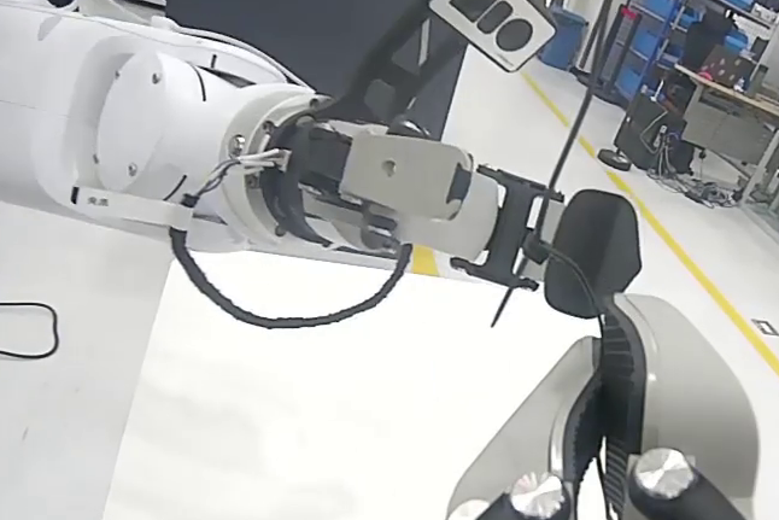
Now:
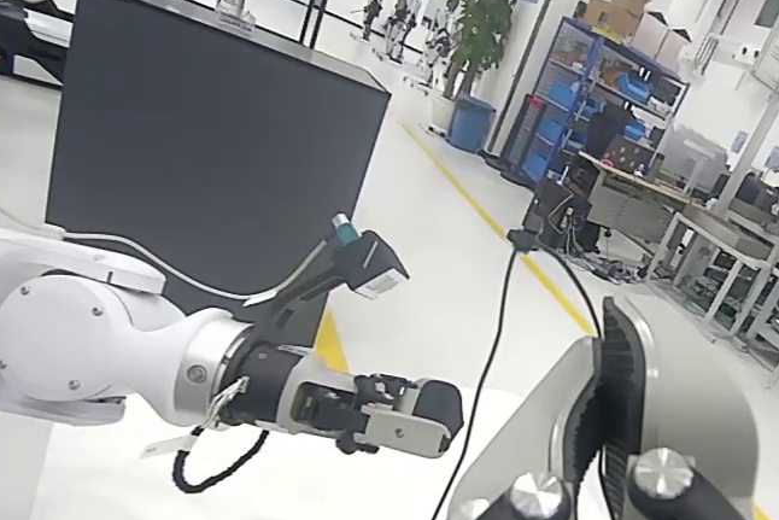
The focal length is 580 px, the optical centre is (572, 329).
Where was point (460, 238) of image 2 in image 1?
[550, 158]
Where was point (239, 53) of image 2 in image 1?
out of view
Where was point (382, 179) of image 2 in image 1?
[474, 99]
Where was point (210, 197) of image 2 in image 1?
hidden
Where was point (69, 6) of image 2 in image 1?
out of view
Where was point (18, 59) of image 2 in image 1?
out of view
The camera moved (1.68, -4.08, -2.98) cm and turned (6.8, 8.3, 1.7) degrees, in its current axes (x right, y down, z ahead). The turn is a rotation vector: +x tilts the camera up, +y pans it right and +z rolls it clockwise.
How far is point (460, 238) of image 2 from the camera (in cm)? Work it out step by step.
In image 1: (550, 158)
Lens distortion: small
Corrected for the turn = (550, 158) rotated by (-6.8, -8.3, -1.7) degrees = (462, 231)
Disparity in y = 231 - 238 = -7 px, too small to triangulate
Estimated depth ~ 401.5 cm
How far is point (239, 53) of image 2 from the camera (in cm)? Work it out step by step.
In image 1: out of view, so can't triangulate
Estimated depth ~ 134.7 cm
